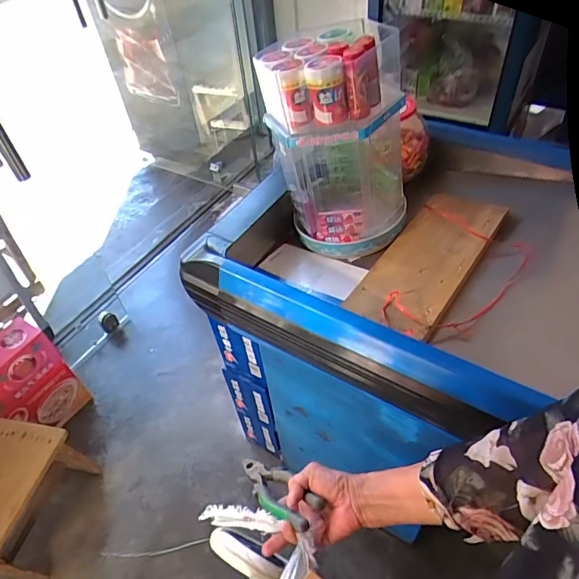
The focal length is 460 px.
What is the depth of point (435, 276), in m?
0.750
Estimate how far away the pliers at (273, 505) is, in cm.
62.5
